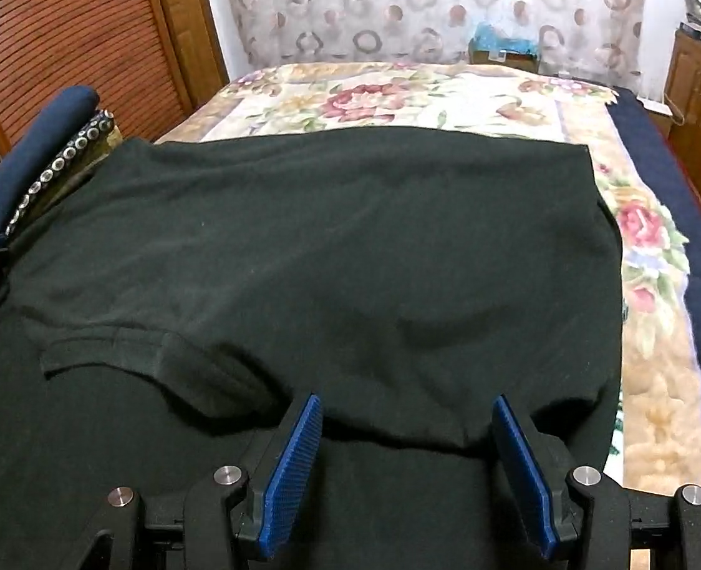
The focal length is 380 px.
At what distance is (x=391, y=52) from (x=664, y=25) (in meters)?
1.415

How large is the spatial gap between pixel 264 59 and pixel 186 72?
36.40 inches

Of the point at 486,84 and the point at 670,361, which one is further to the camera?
the point at 486,84

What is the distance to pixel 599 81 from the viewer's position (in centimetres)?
140.5

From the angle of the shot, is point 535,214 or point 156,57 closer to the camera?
point 535,214

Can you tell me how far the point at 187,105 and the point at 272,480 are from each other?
4.713 ft

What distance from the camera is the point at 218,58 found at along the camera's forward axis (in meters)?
1.809

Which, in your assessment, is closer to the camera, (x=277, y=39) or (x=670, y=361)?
(x=670, y=361)

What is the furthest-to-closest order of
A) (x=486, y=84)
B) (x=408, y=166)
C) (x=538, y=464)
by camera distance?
(x=486, y=84)
(x=408, y=166)
(x=538, y=464)

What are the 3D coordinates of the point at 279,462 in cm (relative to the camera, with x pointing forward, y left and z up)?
(8.1, 1.7, -4.0)

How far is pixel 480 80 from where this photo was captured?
1021 mm

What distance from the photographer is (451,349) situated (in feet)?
0.501

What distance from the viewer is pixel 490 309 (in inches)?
6.33

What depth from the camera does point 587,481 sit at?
6.2cm

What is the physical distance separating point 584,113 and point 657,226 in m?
0.503

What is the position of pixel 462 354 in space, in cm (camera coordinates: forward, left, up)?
(15.1, -4.5, -2.8)

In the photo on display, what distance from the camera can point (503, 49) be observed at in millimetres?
1403

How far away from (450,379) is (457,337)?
0.063 ft

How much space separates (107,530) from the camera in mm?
53

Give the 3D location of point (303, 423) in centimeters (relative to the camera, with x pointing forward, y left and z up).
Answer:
(10.0, 1.4, -3.7)

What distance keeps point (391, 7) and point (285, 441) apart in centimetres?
200.8

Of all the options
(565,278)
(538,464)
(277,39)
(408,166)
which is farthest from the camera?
(277,39)

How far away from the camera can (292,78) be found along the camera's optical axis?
120.4 centimetres
